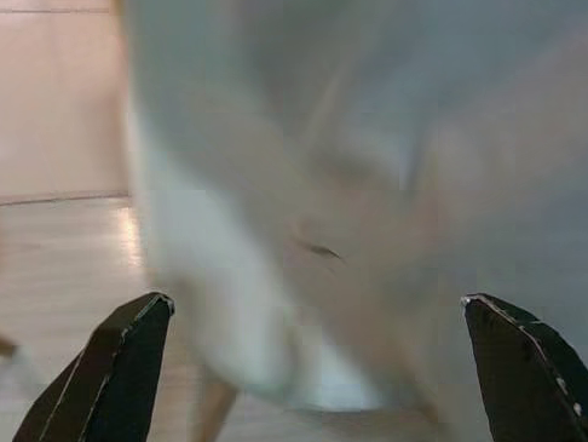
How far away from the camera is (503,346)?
94 millimetres

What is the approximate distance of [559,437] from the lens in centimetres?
7.3

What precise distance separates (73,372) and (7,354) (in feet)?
2.267

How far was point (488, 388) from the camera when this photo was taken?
0.327 ft

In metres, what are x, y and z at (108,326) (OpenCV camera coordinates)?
(-0.033, 0.019, 0.087)

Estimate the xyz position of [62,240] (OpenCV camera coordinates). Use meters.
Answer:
(-0.382, 0.032, 0.807)

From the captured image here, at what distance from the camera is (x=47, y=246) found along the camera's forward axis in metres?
0.800

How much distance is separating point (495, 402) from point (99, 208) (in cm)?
84.2

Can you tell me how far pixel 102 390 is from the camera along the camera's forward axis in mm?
73

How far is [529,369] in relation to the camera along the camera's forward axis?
0.084 m

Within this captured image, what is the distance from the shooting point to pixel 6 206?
2.693ft

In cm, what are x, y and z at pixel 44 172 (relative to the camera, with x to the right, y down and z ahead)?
(-42.9, -8.3, 84.6)

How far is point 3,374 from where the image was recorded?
629 mm

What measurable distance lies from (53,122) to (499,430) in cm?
96.1

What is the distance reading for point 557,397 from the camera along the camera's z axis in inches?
2.96

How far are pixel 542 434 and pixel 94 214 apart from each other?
0.853m
